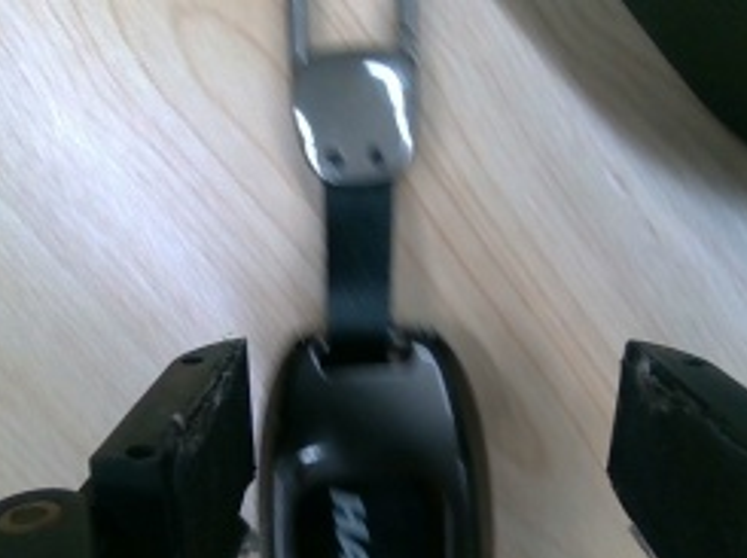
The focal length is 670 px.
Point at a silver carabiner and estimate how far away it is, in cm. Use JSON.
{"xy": [355, 83], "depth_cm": 10.4}
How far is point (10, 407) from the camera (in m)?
0.13
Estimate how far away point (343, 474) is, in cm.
10.9
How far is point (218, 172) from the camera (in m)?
0.12
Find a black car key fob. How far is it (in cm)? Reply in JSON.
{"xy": [373, 492], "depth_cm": 11.1}
